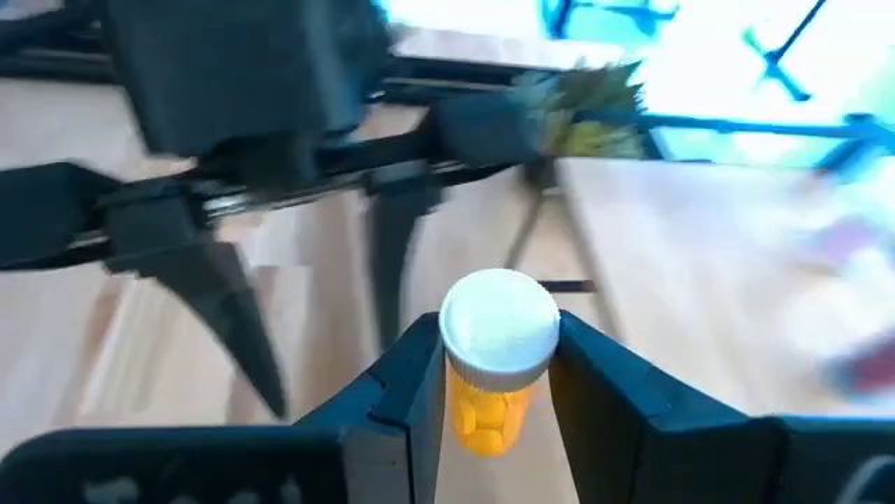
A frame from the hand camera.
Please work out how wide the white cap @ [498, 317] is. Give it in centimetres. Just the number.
2.4
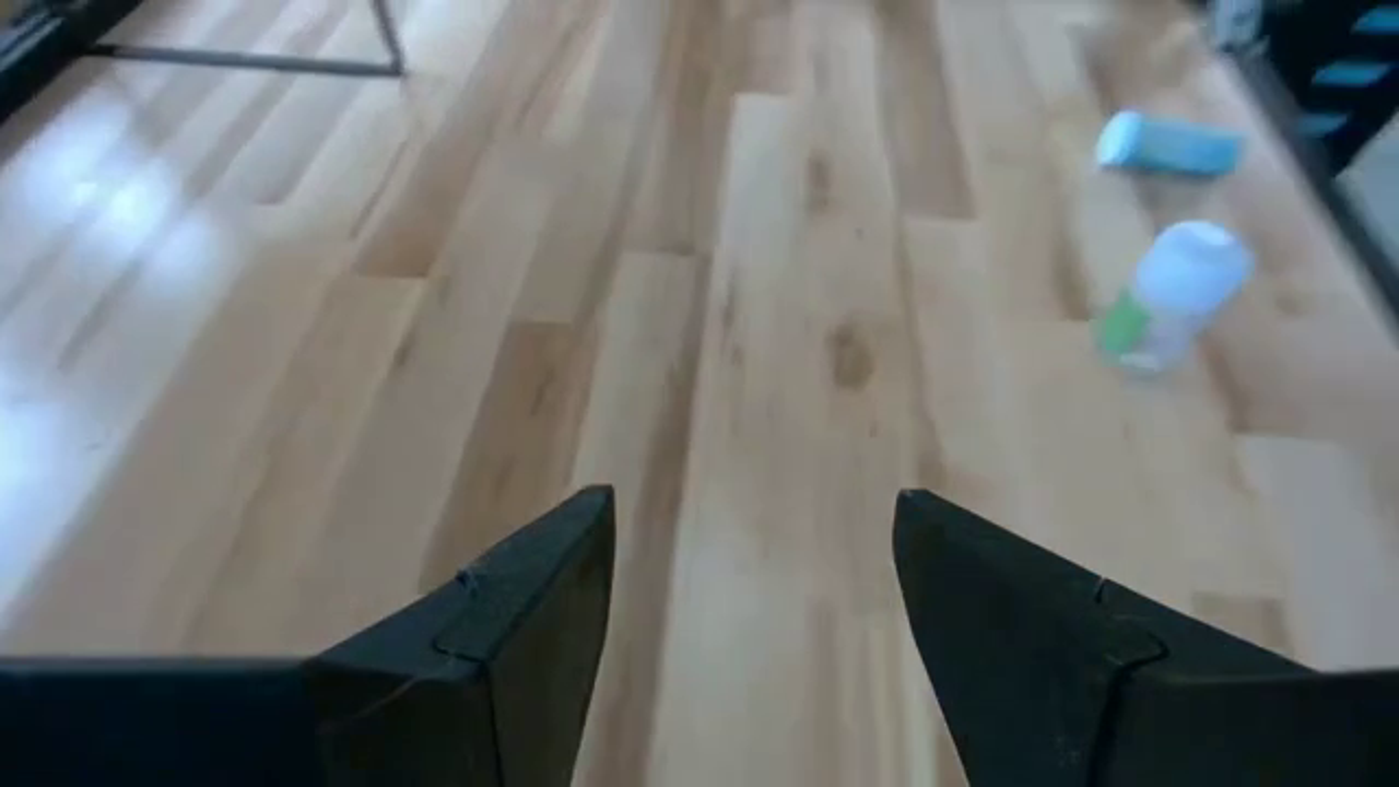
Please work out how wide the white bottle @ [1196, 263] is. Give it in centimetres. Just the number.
3.3
